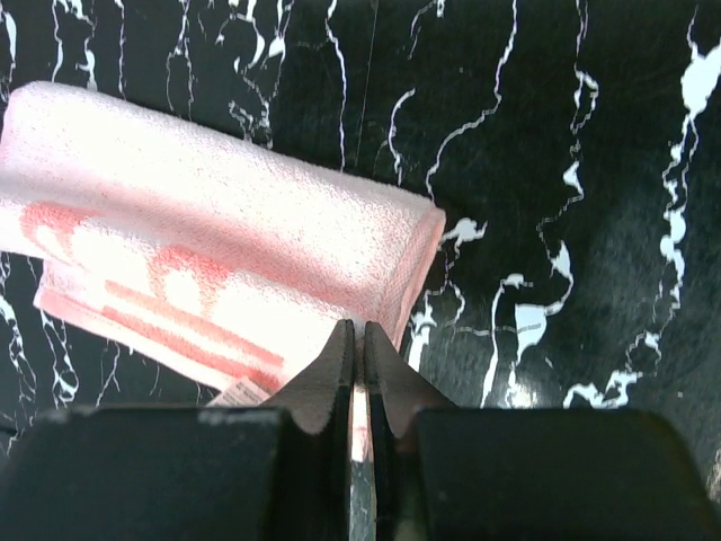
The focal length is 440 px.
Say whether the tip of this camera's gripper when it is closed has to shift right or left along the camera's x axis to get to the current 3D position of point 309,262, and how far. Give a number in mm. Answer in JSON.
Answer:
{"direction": "left", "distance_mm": 21}

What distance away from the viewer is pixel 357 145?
20.3 cm

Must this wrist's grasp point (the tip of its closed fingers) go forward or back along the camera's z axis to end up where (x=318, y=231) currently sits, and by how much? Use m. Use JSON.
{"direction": "forward", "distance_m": 0.029}

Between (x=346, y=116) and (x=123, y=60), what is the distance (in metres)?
0.14

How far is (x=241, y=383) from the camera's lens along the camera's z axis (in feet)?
0.75

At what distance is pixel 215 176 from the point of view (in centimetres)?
20.2

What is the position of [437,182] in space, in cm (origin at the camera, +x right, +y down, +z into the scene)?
(3.2, -4.1, 19.3)

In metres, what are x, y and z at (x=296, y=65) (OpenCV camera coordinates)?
(-0.032, -0.099, 0.207)

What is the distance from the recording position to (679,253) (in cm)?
16.4

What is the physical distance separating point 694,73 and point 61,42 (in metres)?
0.32

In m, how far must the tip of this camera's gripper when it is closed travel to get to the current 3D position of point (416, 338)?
0.07

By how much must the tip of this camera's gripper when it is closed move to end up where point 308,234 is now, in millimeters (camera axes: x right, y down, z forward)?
(-21, -36, 31)

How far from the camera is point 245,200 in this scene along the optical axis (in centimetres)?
19.5

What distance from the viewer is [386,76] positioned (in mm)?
193

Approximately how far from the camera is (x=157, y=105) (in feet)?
0.79

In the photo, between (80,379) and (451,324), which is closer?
(451,324)

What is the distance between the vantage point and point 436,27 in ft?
0.60

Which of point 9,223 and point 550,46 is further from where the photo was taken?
point 9,223

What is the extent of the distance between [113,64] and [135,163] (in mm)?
77

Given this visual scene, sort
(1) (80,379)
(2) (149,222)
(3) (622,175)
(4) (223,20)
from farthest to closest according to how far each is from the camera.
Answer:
1. (1) (80,379)
2. (4) (223,20)
3. (2) (149,222)
4. (3) (622,175)

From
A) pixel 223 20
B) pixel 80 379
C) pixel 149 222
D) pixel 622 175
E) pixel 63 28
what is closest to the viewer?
pixel 622 175

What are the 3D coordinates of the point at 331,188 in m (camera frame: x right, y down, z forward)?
(-0.014, -0.035, 0.181)

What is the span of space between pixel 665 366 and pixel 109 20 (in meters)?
0.32

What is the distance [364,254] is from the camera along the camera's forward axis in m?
0.17

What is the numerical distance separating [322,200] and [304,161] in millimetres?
43

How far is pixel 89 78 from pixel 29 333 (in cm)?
19.1

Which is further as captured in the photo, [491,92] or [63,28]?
[63,28]
